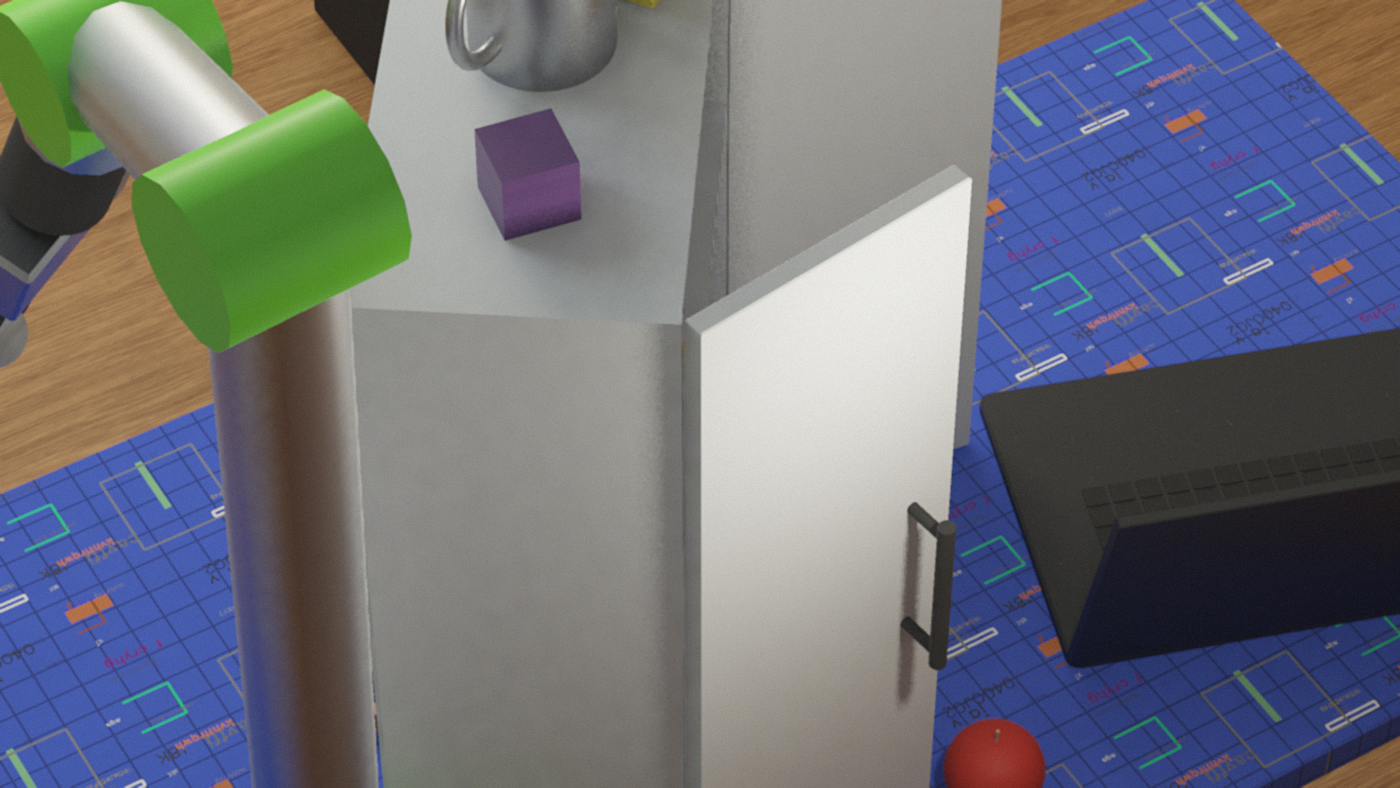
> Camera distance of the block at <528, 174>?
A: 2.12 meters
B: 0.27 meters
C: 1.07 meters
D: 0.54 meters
A
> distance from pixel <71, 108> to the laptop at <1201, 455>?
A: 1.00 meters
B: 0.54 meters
A
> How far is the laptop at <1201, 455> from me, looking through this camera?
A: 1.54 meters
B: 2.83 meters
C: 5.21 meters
B
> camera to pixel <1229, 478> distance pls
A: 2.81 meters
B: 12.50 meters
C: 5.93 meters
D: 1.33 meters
A
